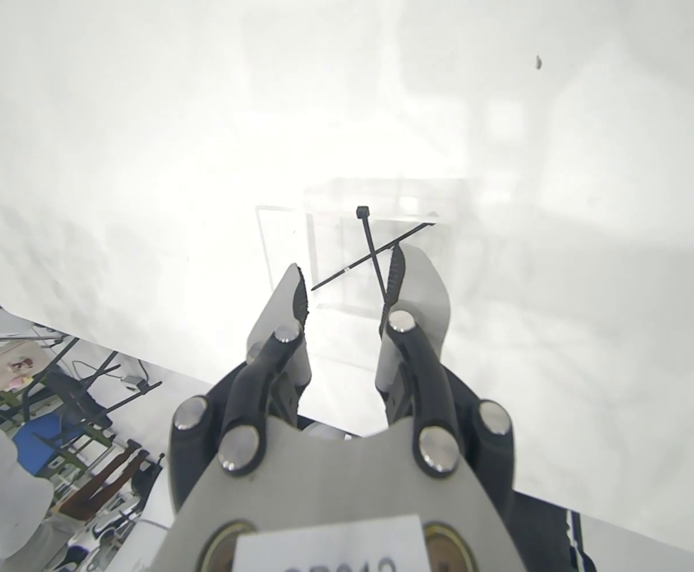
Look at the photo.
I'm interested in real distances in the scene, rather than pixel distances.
The estimated distance from pixel [598, 340] to pixel [512, 398] is 6.3 cm.
In this photo, of pixel [532, 484] and pixel [512, 398], the one closer to the camera is pixel [512, 398].
Comparing pixel [75, 402] and pixel [598, 340], the more distant object is pixel [75, 402].
Pixel [621, 324] appears at a camera distance of 12.7 cm.
The camera sees pixel [343, 375] at a depth of 22.7 cm.
The z-distance from the camera to pixel [49, 373] is 180.0 cm.
